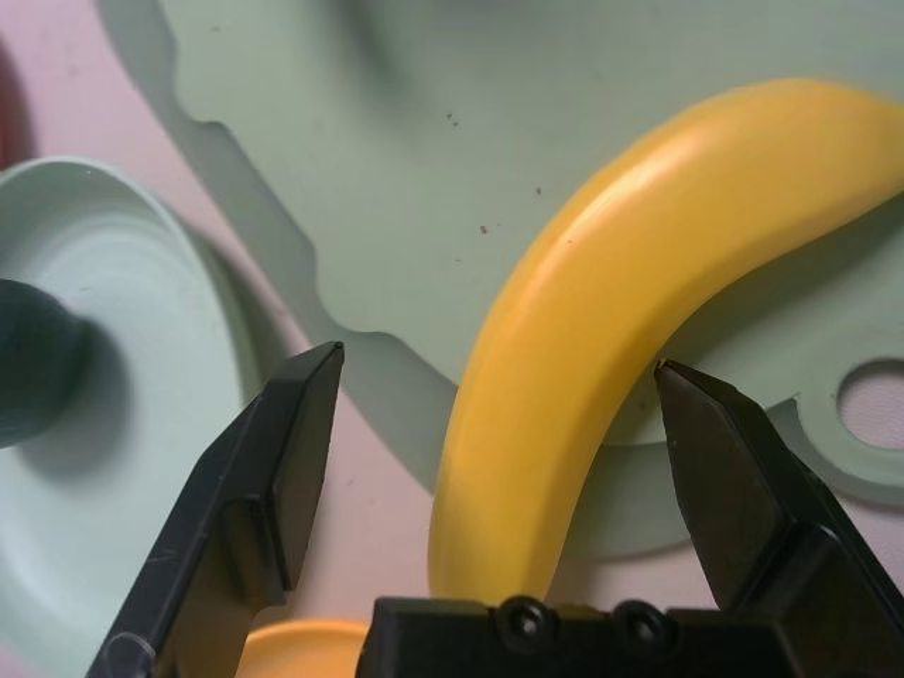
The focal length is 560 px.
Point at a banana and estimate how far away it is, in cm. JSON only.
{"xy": [767, 165], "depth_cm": 9.5}
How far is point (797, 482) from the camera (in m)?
0.081
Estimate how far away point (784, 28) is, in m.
0.120
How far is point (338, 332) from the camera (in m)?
0.175
